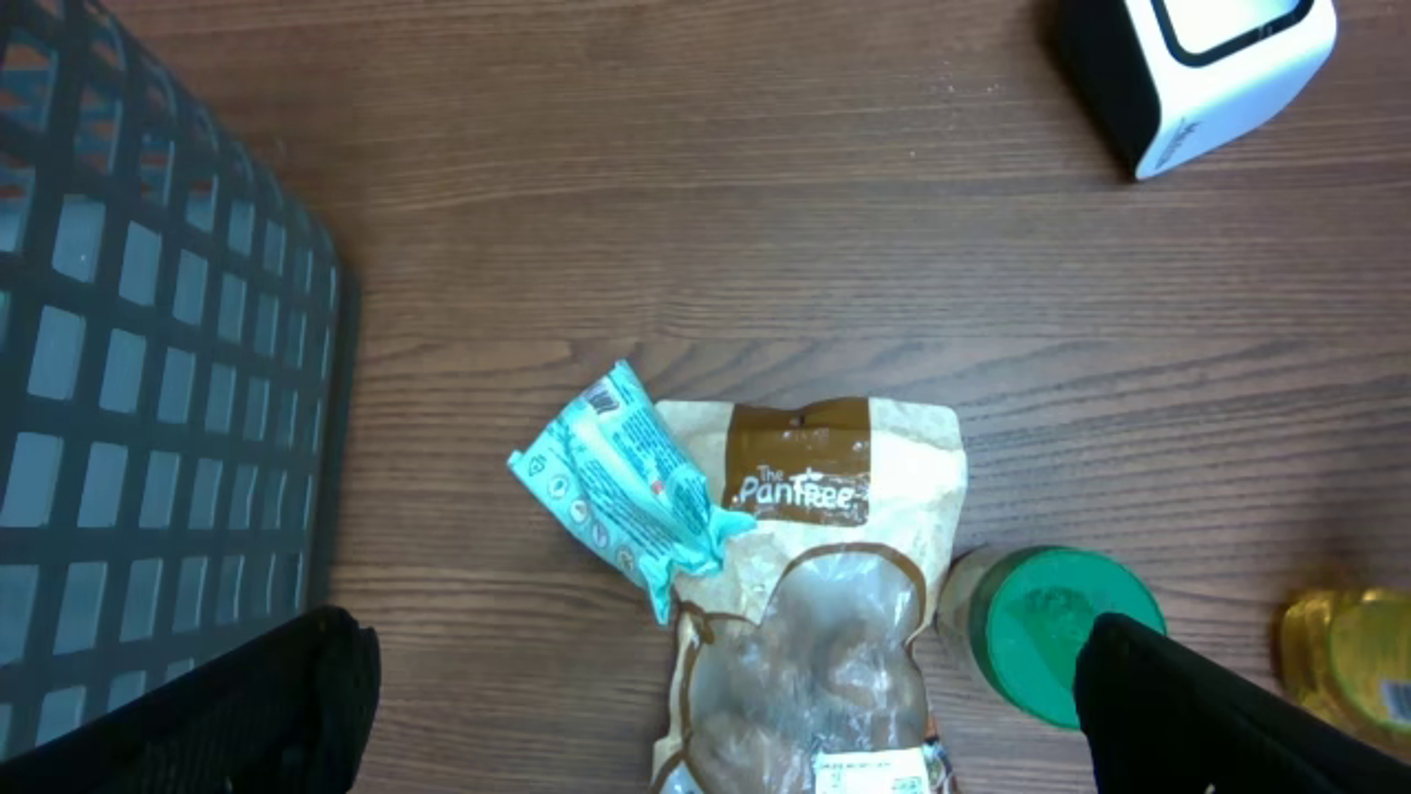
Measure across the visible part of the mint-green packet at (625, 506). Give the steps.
Real span ≈ 6.2 cm
Edge pixels: (583, 544), (684, 455)
Apparent span = √((684 - 583)² + (544 - 455)²) = 135 px
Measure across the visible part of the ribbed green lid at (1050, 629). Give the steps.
Real span ≈ 6.4 cm
Edge pixels: (997, 687), (1115, 561)
Apparent span = √((1115 - 997)² + (687 - 561)²) = 173 px
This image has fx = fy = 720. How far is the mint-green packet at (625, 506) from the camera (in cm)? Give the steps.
Distance from the camera = focal length · real span / apparent span = 720 · 6.2 / 135 = 33.1 cm
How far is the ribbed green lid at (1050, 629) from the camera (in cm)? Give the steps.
Distance from the camera = focal length · real span / apparent span = 720 · 6.4 / 173 = 26.6 cm
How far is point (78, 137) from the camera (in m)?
0.210
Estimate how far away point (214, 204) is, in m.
0.272
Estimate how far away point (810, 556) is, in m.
0.334
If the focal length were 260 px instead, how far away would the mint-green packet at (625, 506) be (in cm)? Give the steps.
Distance from the camera = focal length · real span / apparent span = 260 · 6.2 / 135 = 11.9 cm
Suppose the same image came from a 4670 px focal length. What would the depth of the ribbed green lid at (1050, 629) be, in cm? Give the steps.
Distance from the camera = focal length · real span / apparent span = 4670 · 6.4 / 173 = 172.8 cm
